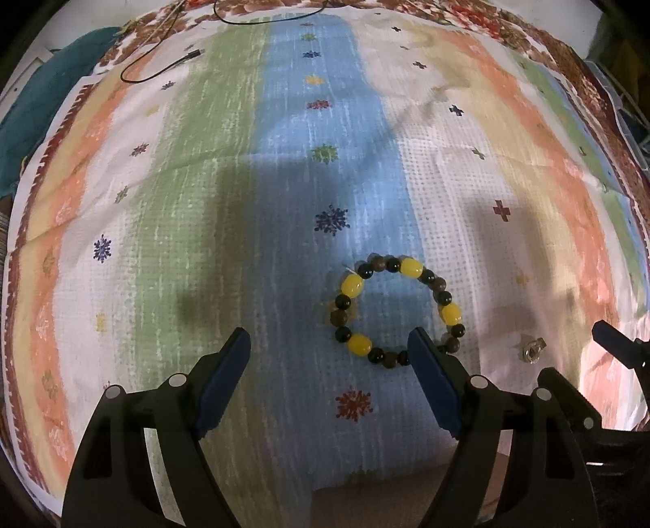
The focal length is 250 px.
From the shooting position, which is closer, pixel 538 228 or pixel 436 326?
pixel 436 326

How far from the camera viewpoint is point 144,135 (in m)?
0.183

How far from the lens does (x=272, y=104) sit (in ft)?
0.628

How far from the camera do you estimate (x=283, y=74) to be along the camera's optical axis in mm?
206

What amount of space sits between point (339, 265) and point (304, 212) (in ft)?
0.141

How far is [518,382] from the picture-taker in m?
0.134

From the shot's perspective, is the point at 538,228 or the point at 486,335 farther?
the point at 538,228

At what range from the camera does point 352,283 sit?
150 millimetres

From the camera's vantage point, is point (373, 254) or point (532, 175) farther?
point (532, 175)

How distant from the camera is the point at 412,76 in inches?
8.55

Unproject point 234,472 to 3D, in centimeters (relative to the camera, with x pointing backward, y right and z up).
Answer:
(-11.1, -6.1, -13.1)

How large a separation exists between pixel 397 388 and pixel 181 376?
0.120 m

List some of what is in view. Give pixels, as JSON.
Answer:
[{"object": "teal cloth", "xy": [48, 94]}, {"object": "black cable", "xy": [162, 69]}]

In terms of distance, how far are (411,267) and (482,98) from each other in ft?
0.819

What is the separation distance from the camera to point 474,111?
0.197 m

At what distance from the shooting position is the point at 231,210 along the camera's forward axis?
161 mm

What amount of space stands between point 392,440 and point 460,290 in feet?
0.353

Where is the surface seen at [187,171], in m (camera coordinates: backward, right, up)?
(-0.167, -0.114, 0.078)
